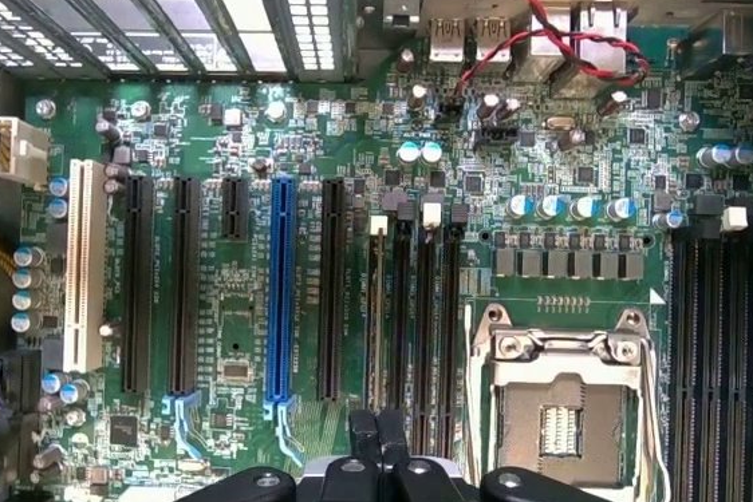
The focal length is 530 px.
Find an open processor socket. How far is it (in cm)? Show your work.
Position in the image: (562, 425)
Opposite edges: (467, 407), (656, 413)
Span in pixels = √((656 − 467)² + (413 − 407)²) = 189 px
Actual span ≈ 7.6 cm
Depth = focal length × actual span ÷ span in pixels = 530 × 7.6 ÷ 189 = 21.3 cm
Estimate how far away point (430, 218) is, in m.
0.20
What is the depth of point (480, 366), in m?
0.21
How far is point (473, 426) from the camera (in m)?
0.21
